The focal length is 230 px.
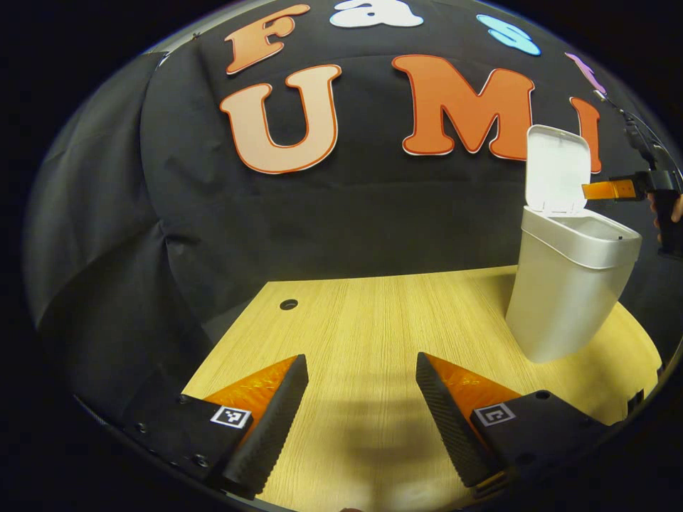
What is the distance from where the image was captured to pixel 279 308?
581 millimetres

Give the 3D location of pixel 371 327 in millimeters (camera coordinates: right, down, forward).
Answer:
(62, 176, 469)

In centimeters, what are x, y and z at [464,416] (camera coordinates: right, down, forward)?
(5.2, 8.0, 6.4)

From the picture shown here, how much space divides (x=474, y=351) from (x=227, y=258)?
681 millimetres

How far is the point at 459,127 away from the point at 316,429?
0.700 m

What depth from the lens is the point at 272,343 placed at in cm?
46.5

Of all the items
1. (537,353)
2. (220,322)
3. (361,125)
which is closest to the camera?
(537,353)

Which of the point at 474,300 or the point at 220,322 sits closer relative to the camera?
the point at 474,300

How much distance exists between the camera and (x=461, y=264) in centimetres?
56.9

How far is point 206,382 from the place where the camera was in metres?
0.352

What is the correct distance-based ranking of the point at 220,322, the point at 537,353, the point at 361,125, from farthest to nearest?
the point at 220,322 → the point at 361,125 → the point at 537,353

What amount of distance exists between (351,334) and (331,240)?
26.3 cm

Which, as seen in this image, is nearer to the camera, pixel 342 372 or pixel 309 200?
pixel 342 372

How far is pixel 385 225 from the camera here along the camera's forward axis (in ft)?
1.737

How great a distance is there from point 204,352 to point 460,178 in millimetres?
957

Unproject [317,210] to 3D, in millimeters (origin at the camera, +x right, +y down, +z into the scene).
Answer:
(-57, -121, 528)

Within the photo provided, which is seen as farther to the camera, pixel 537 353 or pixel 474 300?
pixel 474 300

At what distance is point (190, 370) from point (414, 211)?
87.3 cm

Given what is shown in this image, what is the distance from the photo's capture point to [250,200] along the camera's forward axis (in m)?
0.530

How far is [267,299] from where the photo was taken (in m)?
0.630

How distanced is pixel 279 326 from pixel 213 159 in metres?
0.505

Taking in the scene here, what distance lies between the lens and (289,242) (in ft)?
1.919

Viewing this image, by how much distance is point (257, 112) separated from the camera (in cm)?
39.8
